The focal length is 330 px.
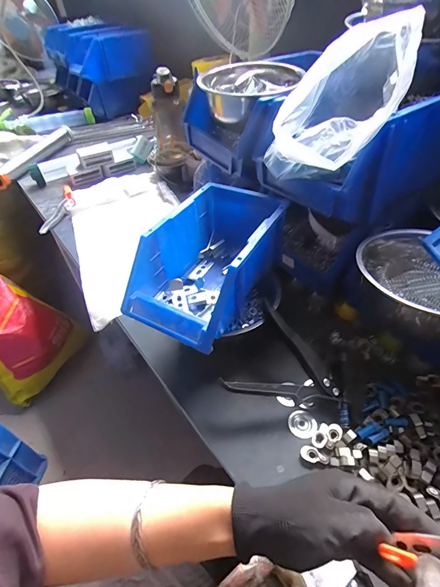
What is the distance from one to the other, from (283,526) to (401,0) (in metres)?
0.631

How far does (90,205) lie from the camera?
876 mm

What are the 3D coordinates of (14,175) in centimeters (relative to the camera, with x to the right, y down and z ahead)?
(-63.7, -36.6, 100.9)

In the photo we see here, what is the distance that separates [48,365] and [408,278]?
1.125m

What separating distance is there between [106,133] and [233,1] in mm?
672

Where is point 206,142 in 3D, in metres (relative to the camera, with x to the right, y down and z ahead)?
(-0.028, -0.320, 0.689)

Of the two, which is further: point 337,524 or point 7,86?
point 7,86

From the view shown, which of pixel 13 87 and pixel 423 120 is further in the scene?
pixel 13 87

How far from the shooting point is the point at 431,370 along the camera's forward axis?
0.474 meters

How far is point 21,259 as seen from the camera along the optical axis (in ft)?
3.938

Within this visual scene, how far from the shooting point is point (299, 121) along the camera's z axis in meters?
0.453

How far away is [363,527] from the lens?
0.239m

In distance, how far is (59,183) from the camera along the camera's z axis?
1.007 metres

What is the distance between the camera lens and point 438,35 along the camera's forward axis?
45.2 centimetres

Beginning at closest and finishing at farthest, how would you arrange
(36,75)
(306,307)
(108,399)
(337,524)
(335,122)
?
(337,524) < (335,122) < (306,307) < (108,399) < (36,75)

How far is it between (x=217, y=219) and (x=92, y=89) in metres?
1.198

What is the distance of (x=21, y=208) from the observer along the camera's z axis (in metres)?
1.094

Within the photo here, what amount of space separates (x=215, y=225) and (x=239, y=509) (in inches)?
17.59

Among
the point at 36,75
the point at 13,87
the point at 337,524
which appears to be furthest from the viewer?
the point at 36,75

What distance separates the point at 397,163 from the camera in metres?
0.454

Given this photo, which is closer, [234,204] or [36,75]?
[234,204]

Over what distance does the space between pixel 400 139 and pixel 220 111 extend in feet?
1.087

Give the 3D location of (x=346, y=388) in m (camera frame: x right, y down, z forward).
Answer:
(0.167, 0.124, 0.429)
